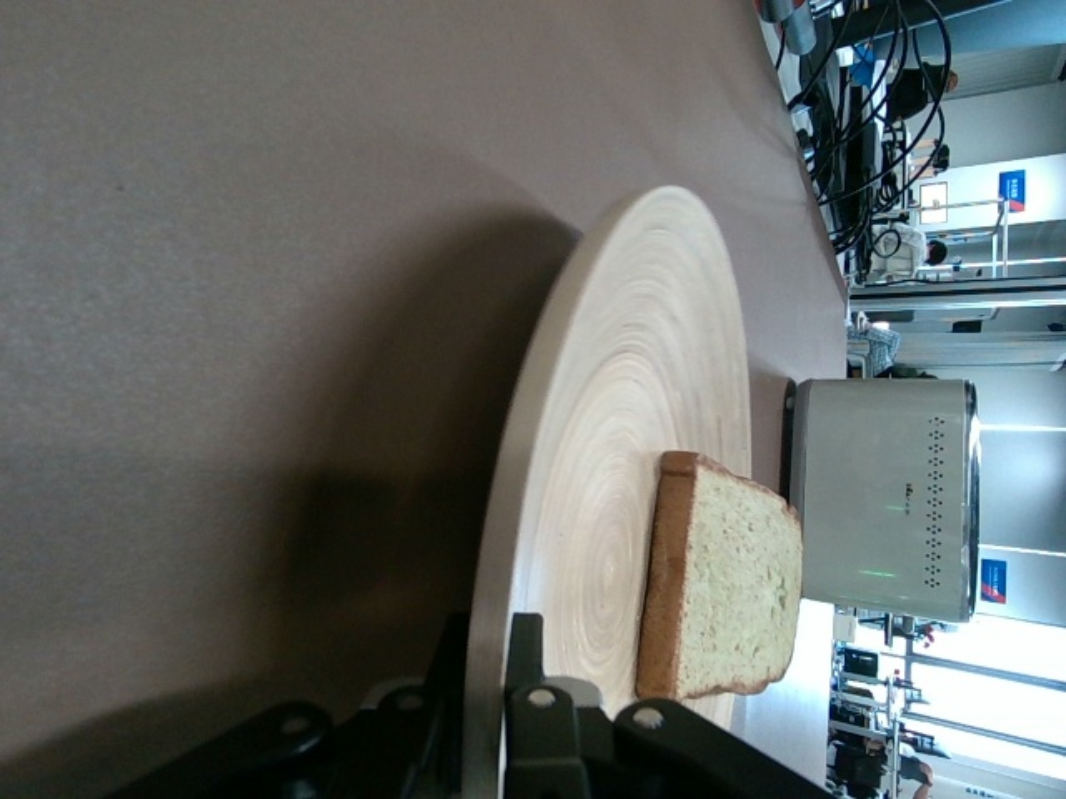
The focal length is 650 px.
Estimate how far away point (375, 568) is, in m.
0.175
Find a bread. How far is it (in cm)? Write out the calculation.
Location: (727, 545)
Edge pixels: (711, 692), (735, 476)
Size in pixels = √((735 − 711)² + (692 − 476)²) = 217 px
Real size ≈ 10.8 cm
Depth = focal length × real size ÷ size in pixels = 650 × 10.8 ÷ 217 = 32.4 cm
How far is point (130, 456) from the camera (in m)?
0.121
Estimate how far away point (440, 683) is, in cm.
12.7
